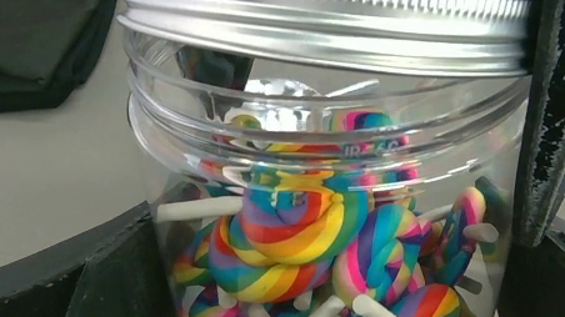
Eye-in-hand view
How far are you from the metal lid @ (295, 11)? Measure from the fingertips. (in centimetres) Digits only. 9.4
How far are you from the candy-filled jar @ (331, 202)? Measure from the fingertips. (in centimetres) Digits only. 6.4
